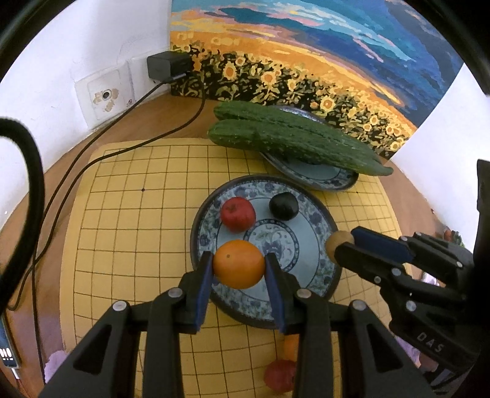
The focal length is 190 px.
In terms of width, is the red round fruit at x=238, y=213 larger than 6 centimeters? No.
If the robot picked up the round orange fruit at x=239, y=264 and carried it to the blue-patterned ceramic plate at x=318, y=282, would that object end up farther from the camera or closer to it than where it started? Farther.
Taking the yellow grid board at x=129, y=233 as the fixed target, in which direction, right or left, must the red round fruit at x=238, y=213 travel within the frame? Left.
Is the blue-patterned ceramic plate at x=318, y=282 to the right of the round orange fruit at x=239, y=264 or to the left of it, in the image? Right.
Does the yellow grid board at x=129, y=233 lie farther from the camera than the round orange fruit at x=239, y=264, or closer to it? Farther.
